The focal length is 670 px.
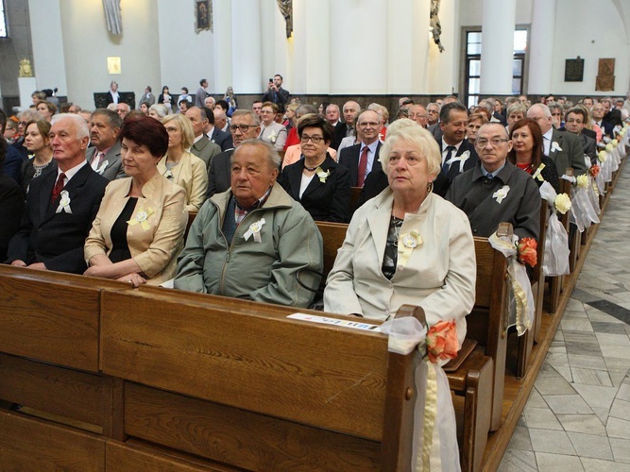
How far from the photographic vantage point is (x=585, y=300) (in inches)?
218

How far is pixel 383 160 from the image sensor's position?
10.1 ft

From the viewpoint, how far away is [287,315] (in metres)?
2.10

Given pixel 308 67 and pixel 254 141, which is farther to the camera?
pixel 308 67

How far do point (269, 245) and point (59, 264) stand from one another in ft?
4.21

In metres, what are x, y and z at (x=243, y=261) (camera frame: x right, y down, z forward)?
(-0.35, 0.12, 3.26)

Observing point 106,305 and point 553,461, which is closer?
point 106,305

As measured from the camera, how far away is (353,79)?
11.4m

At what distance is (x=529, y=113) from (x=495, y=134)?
279 centimetres

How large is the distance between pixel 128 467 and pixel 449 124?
157 inches

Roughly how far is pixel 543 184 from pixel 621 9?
2152 centimetres

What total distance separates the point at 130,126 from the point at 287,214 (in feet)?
3.49

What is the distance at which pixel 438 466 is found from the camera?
6.97ft

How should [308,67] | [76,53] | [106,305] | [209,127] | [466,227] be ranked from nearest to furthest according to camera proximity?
1. [106,305]
2. [466,227]
3. [209,127]
4. [308,67]
5. [76,53]

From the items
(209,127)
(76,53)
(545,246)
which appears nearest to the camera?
(545,246)

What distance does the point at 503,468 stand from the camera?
3.04m

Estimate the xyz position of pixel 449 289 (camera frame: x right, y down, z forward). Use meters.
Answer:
(0.56, 0.22, 2.81)

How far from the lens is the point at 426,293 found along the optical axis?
2891 mm

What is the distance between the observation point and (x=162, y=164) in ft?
16.9

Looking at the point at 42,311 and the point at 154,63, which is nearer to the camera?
the point at 42,311

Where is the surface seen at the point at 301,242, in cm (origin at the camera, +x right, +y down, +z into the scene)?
(-6, 3, 328)

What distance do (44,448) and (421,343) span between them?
1496 mm

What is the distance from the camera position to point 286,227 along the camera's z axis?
10.7ft
